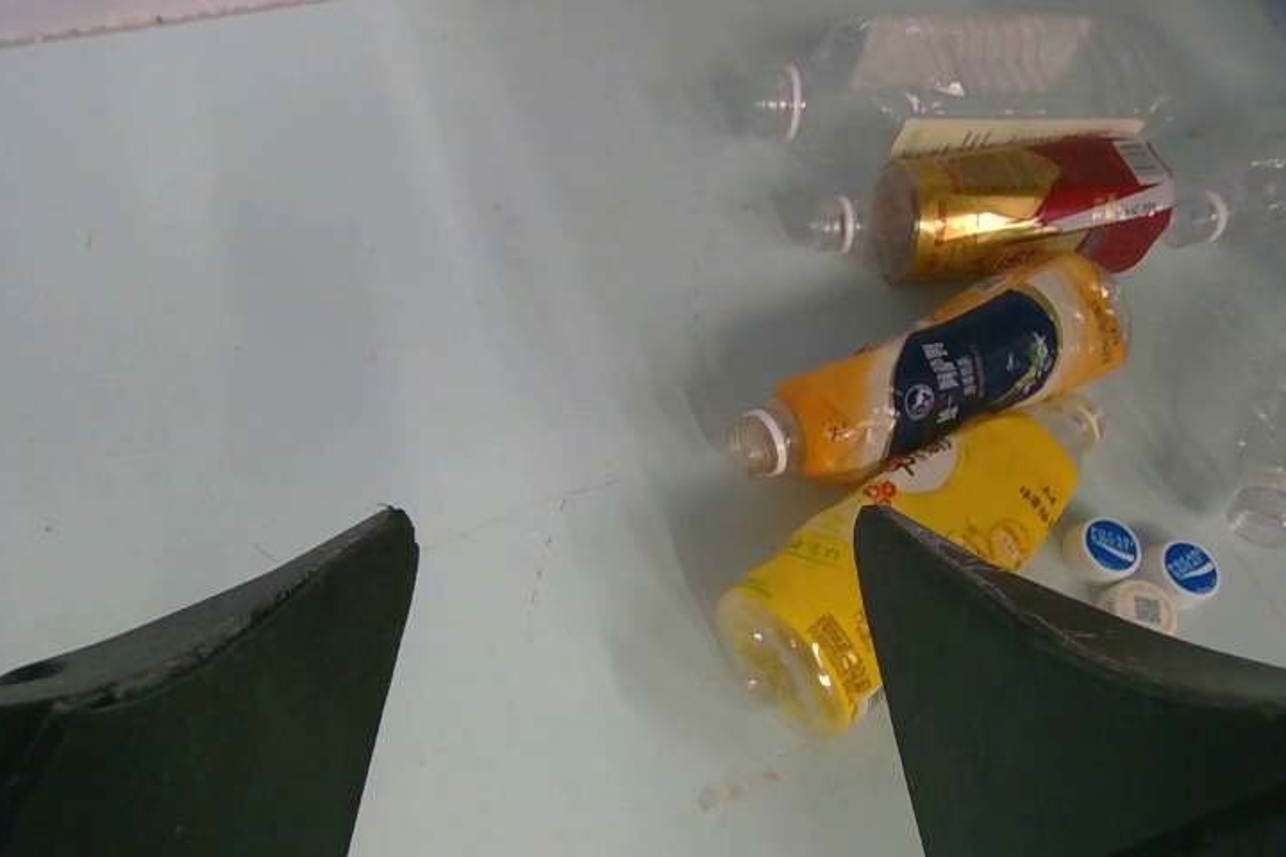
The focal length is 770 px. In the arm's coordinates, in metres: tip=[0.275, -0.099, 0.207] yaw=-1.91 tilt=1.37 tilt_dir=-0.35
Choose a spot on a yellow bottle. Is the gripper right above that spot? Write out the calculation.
Yellow bottle: pixel (983, 486)
Going straight down, the gripper lands at: (607, 692)
Offset right in the picture ≈ 0.160 m
Offset up in the picture ≈ 0.079 m
Picture right, in the arm's axes = (cos(yaw), sin(yaw)) = (cos(-1.91), sin(-1.91)) = (-0.333, -0.943)
Picture up, in the arm's axes = (-sin(yaw), cos(yaw)) = (0.943, -0.333)
Move = offset right × picture right + offset up × picture up = 0.160 × (-0.333, -0.943) + 0.079 × (0.943, -0.333) = (0.021, -0.177) m
New position = tip + move = (0.275, -0.099) + (0.021, -0.177) = (0.296, -0.276) m
Length of the move = √(0.021² + (-0.177)²) = 0.178 m
Lined up (within 0.02 m)? 0.178 ≥ 0.02, so no
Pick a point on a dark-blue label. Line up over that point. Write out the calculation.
Dark-blue label: pixel (977, 361)
Going straight down, the gripper lands at: (607, 692)
Offset right in the picture ≈ 0.165 m
Offset up in the picture ≈ 0.137 m
Picture right, in the arm's axes = (cos(yaw), sin(yaw)) = (cos(-1.91), sin(-1.91)) = (-0.333, -0.943)
Picture up, in the arm's axes = (-sin(yaw), cos(yaw)) = (0.943, -0.333)
Move = offset right × picture right + offset up × picture up = 0.165 × (-0.333, -0.943) + 0.137 × (0.943, -0.333) = (0.074, -0.201) m
New position = tip + move = (0.275, -0.099) + (0.074, -0.201) = (0.349, -0.300) m
Length of the move = √(0.074² + (-0.201)²) = 0.214 m
Lined up already (within 0.02 m)? 0.214 ≥ 0.02, so no
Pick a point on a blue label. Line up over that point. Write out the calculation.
Blue label: pixel (1188, 563)
Going straight down, the gripper lands at: (607, 692)
Offset right in the picture ≈ 0.268 m
Offset up in the picture ≈ 0.057 m
Picture right, in the arm's axes = (cos(yaw), sin(yaw)) = (cos(-1.91), sin(-1.91)) = (-0.333, -0.943)
Picture up, in the arm's axes = (-sin(yaw), cos(yaw)) = (0.943, -0.333)
Move = offset right × picture right + offset up × picture up = 0.268 × (-0.333, -0.943) + 0.057 × (0.943, -0.333) = (-0.035, -0.272) m
New position = tip + move = (0.275, -0.099) + (-0.035, -0.272) = (0.240, -0.371) m
Length of the move = √((-0.035)² + (-0.272)²) = 0.274 m
Lined up already (within 0.02 m)? 0.274 ≥ 0.02, so no
